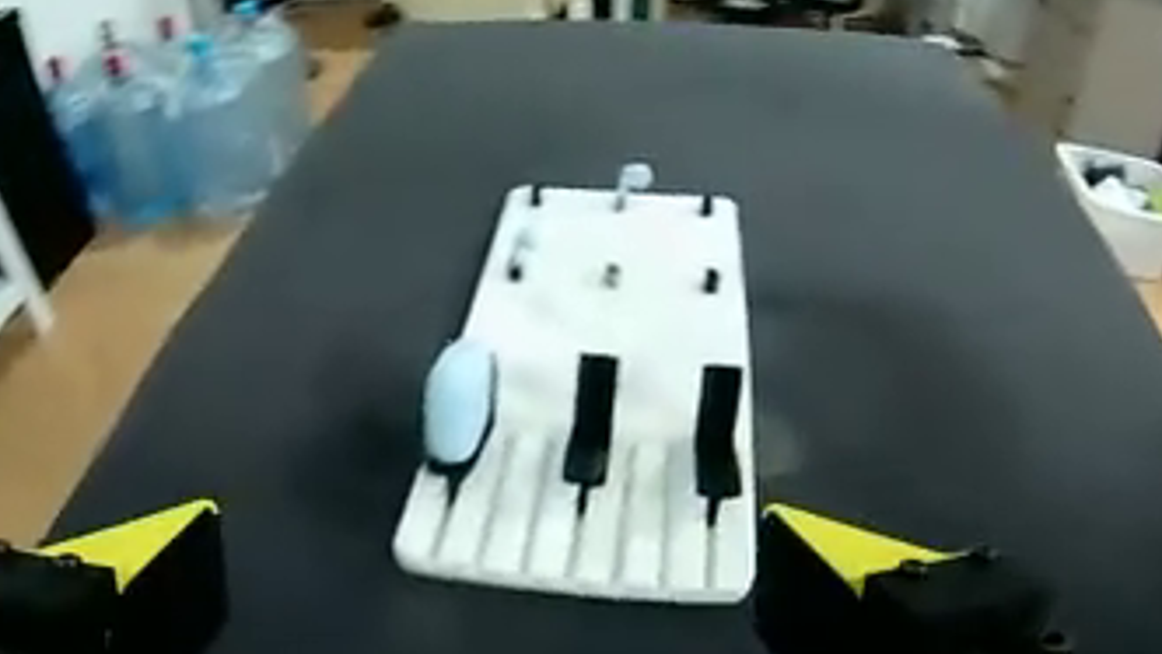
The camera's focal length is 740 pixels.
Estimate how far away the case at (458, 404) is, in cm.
33.2
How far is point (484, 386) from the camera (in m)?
0.33
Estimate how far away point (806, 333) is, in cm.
39.8
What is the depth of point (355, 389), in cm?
39.7
